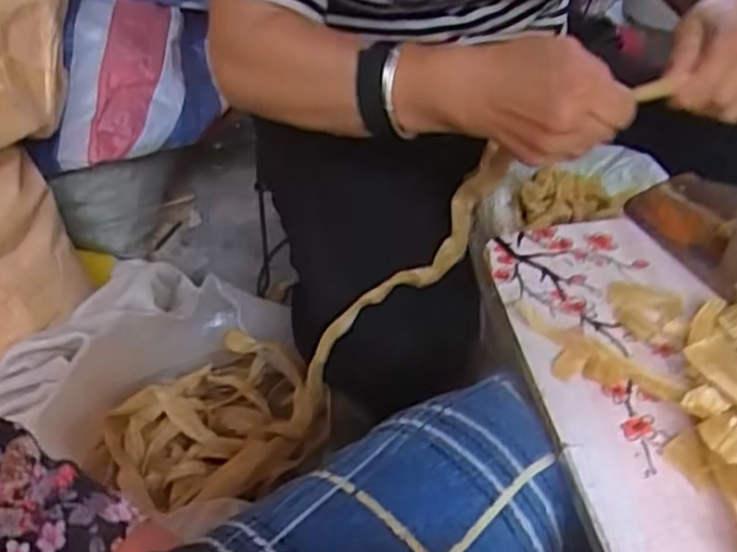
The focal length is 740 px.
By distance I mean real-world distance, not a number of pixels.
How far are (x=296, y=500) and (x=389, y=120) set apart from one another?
0.29 meters

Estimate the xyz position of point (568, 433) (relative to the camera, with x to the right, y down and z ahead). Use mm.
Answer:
(108, 85, 398)

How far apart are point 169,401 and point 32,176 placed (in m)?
0.34

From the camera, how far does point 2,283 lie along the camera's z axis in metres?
0.88

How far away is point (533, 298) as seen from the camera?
476 millimetres

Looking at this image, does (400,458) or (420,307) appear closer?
(400,458)

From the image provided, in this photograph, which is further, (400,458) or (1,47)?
(1,47)

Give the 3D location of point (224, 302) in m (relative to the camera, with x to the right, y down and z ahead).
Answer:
(-0.169, 0.031, 0.875)

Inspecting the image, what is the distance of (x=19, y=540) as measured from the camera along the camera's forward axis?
25.9 centimetres

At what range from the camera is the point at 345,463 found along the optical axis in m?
0.41

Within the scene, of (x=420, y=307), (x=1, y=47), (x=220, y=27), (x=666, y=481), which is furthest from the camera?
(x=1, y=47)

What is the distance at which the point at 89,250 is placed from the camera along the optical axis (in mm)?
1164

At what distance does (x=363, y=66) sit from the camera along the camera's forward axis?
21.43 inches

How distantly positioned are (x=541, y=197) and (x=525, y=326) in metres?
0.27

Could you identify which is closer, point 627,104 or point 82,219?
point 627,104

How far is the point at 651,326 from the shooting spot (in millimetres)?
457

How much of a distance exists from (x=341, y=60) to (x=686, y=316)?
12.02 inches

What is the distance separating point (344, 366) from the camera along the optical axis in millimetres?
684

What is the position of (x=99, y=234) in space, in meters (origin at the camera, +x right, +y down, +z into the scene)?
(-0.418, -0.064, 1.157)

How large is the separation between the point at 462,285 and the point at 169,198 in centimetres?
76.7

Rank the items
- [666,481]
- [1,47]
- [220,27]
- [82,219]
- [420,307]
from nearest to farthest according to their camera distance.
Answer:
[666,481]
[220,27]
[420,307]
[1,47]
[82,219]

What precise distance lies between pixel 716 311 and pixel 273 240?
0.92 m

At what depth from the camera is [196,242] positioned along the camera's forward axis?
1.27 meters
